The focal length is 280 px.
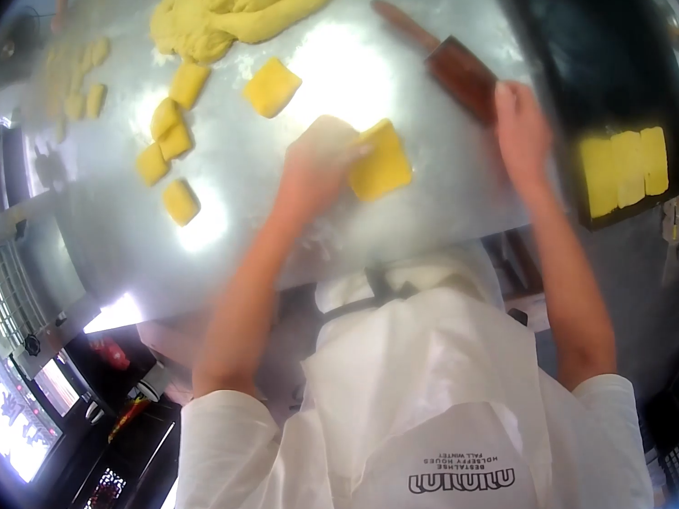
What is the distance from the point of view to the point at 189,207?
0.447m

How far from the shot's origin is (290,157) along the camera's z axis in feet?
0.949

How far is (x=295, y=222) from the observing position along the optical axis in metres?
0.299

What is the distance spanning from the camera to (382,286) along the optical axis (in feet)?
1.221

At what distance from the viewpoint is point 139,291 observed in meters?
0.885
